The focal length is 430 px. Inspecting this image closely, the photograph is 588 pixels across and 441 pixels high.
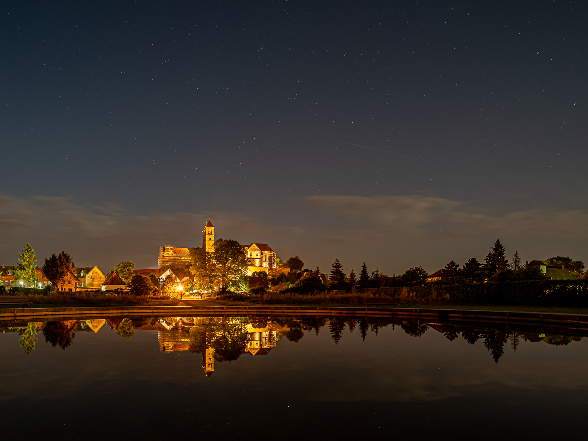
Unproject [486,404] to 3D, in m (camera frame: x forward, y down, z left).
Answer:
(7.90, 3.23, -3.33)

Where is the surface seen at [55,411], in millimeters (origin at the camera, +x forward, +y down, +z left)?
(6762, 3132, 3909)

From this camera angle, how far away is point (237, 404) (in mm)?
7418

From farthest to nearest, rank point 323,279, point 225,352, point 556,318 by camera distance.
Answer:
point 323,279
point 556,318
point 225,352

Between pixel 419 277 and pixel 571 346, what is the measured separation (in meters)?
49.3

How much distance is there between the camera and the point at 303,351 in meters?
12.9

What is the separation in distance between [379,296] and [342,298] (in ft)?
25.7

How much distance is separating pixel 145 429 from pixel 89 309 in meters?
19.4

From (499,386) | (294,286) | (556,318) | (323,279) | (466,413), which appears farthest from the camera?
(323,279)

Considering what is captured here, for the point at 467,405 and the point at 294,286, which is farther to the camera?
the point at 294,286

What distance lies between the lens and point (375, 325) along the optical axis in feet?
67.4

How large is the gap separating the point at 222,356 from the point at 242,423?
17.7ft

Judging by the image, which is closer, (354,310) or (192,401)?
(192,401)

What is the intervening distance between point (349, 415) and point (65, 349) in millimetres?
9228

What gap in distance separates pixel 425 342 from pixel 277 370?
275 inches

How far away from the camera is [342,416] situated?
275 inches

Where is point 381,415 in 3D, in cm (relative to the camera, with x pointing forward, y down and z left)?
(709, 314, -138)

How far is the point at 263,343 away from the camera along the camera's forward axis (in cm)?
1434

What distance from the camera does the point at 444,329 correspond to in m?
19.2

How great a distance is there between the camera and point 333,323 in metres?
20.8

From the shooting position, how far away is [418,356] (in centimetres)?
1244

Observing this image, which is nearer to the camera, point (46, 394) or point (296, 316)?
point (46, 394)

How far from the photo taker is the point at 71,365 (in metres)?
10.2
